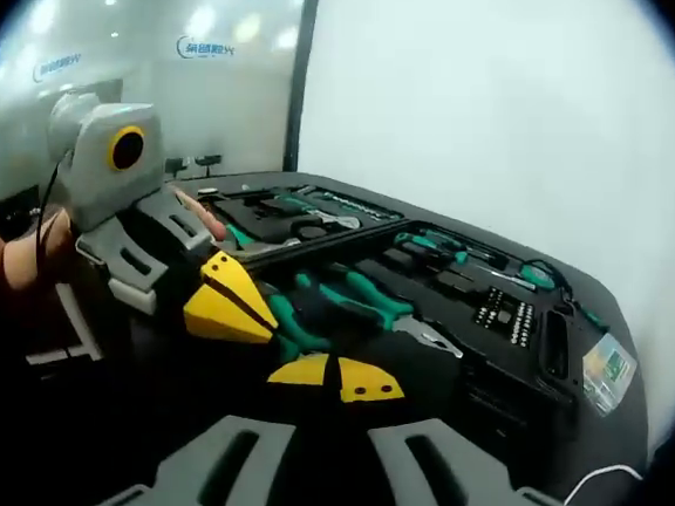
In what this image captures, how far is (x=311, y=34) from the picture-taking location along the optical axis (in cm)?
78.9

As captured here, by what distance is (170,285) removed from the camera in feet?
0.377

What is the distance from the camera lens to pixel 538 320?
0.174m

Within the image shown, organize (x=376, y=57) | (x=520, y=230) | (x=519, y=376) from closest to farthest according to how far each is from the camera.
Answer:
(x=519, y=376), (x=520, y=230), (x=376, y=57)

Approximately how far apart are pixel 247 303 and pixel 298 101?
1074mm

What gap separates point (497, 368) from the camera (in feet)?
0.420

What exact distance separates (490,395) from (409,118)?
28.16 inches

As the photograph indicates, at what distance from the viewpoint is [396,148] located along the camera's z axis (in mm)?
691

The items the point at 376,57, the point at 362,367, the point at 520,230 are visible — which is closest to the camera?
the point at 362,367

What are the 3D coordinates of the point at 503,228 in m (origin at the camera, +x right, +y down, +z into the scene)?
(0.411, -0.057, 0.516)

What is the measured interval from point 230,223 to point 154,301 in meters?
0.232

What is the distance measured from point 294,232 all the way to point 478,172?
50.0cm

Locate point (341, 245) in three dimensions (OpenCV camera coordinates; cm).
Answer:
(0.5, -0.9, 27.9)

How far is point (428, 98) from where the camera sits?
56.5 cm

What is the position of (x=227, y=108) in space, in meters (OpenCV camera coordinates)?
(-0.432, -0.568, 0.789)

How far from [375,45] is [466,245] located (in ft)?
2.438

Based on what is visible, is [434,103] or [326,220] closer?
[326,220]

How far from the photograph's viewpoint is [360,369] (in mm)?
95

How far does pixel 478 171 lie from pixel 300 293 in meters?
0.562

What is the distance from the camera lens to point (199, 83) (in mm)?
661

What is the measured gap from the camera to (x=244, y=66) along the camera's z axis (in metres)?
0.736
